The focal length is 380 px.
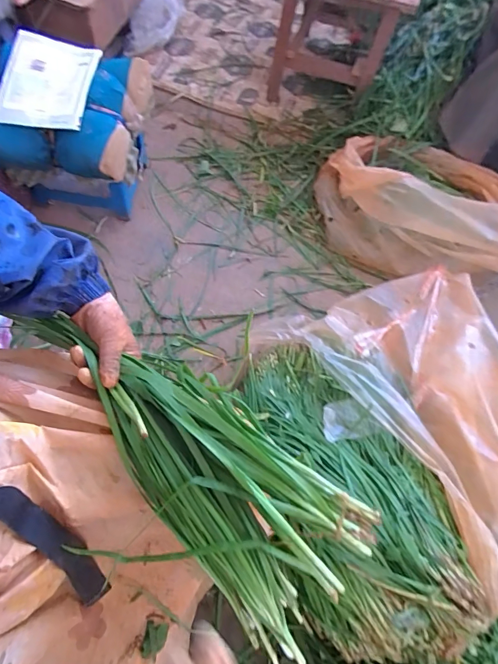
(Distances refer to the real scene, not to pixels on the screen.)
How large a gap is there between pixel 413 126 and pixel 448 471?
0.96 metres

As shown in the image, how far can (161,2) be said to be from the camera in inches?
49.49

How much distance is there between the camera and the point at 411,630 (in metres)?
0.55

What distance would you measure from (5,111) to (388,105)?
39.26 inches

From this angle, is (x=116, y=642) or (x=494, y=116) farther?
(x=494, y=116)

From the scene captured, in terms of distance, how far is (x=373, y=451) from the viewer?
748mm

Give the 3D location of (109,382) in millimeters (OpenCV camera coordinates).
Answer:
(-142, 52, 371)

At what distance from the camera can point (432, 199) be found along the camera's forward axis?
0.97 metres

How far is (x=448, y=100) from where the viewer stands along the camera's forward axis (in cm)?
114.2

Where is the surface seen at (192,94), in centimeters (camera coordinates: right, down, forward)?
(-19.1, -76.6, 127.6)

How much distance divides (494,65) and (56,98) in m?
1.07

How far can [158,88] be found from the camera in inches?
50.01

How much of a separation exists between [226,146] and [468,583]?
4.030 ft

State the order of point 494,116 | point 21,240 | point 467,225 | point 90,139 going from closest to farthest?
point 21,240 → point 90,139 → point 467,225 → point 494,116

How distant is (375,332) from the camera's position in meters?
0.86

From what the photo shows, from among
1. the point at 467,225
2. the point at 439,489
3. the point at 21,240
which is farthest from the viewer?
the point at 467,225

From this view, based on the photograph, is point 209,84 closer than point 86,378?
No

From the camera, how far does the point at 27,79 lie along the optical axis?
85.2 cm

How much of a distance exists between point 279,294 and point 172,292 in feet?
0.92

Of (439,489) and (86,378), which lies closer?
(86,378)

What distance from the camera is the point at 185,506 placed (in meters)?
0.35

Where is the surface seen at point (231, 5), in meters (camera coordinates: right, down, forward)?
(-0.077, -1.197, 1.478)

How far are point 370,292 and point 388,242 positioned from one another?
0.19 metres
